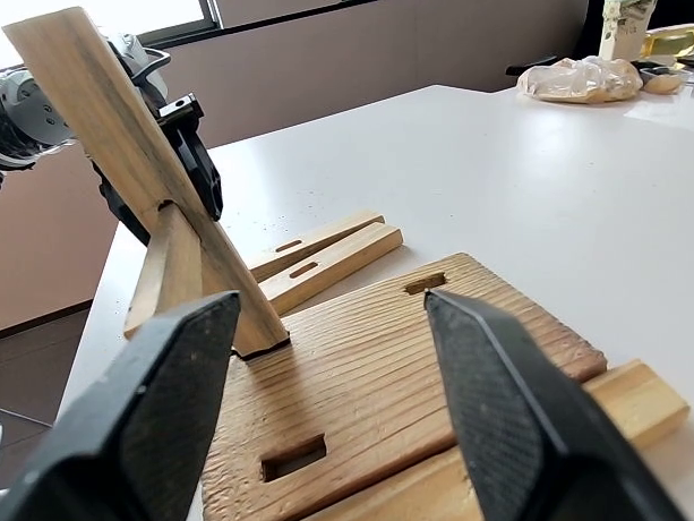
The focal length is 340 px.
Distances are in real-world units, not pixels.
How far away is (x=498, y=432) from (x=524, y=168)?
45.3 centimetres

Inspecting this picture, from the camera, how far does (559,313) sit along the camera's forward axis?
0.814ft

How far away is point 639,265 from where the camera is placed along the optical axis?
273mm

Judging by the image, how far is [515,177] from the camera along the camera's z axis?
0.43m

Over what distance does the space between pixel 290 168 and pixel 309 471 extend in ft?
1.72

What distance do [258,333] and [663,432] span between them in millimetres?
227

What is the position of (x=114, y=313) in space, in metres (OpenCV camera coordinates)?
(-0.235, 0.054, 0.344)

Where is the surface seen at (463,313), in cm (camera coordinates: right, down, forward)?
(2.8, 1.3, 8.2)

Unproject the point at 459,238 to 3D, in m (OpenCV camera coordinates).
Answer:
(0.112, -0.022, 0.347)

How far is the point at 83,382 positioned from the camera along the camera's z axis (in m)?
0.27

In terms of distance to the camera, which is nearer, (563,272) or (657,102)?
(563,272)

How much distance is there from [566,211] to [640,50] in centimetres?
60.3

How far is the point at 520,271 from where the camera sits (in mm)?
292

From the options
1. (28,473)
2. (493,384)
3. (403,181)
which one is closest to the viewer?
(28,473)

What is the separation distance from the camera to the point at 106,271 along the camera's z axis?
41.8 cm

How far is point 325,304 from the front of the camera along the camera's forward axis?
0.27m

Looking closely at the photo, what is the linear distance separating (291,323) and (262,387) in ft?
0.18

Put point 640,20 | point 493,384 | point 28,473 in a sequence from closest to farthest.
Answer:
1. point 28,473
2. point 493,384
3. point 640,20

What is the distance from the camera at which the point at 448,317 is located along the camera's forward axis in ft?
0.29

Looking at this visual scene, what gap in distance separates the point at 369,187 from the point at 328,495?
15.44 inches

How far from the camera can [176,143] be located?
0.23 meters

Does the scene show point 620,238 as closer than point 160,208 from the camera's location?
No

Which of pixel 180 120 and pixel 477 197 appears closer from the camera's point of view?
pixel 180 120
